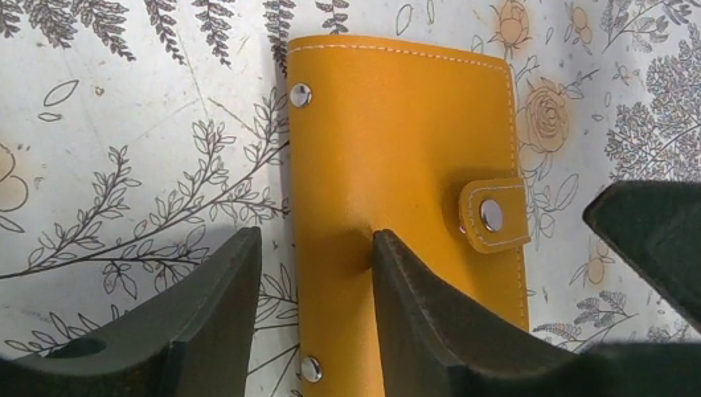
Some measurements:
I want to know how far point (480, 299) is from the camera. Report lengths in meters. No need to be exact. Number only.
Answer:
0.18
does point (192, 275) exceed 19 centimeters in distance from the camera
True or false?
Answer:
false
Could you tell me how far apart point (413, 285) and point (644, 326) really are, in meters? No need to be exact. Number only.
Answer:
0.20
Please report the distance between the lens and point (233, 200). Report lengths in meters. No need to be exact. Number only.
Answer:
0.15
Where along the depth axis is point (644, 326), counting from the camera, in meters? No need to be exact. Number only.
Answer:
0.26
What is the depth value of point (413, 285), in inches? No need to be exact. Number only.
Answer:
4
